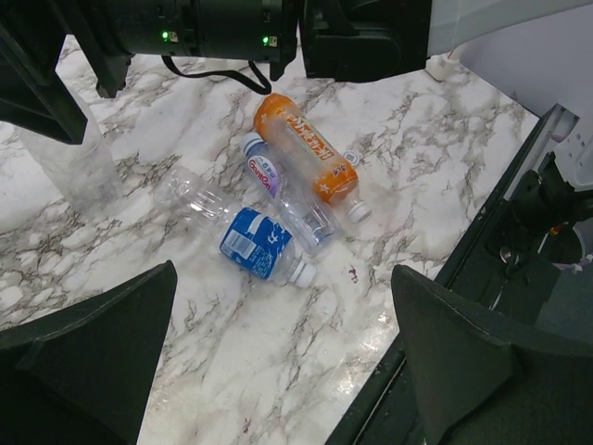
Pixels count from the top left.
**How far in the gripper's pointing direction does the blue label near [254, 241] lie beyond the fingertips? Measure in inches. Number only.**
6.8

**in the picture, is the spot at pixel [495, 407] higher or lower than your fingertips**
lower

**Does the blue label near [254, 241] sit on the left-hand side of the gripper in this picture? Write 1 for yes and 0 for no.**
1

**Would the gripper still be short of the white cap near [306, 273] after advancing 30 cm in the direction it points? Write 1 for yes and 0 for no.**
0

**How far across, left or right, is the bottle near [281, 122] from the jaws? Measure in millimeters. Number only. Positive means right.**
-18

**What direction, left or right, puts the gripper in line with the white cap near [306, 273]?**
right

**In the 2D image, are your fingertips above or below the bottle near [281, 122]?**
below

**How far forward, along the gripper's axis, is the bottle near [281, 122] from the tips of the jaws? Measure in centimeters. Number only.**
35.0

